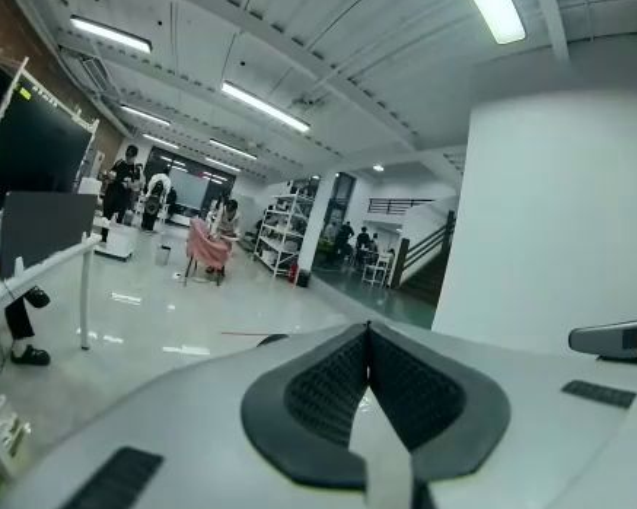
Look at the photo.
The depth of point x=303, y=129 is 2.637 meters.
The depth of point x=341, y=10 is 1.113 meters.
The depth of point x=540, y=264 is 0.817 meters.
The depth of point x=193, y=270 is 3.719 meters.
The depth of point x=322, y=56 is 1.702 meters.
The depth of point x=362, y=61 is 1.629 meters.
